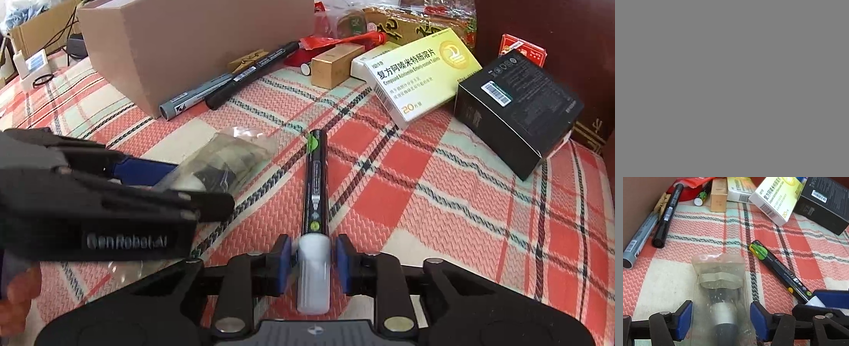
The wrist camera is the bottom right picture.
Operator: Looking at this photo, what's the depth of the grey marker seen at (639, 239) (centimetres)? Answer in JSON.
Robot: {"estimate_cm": 19.3}
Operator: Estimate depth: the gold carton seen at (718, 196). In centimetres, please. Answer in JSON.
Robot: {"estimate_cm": 26.4}
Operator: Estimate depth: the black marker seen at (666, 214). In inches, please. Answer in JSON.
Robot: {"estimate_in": 9.0}
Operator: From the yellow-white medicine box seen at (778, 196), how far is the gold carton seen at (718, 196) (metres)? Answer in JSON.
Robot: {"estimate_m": 0.093}
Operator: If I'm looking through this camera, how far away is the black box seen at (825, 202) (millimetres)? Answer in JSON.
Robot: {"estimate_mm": 271}
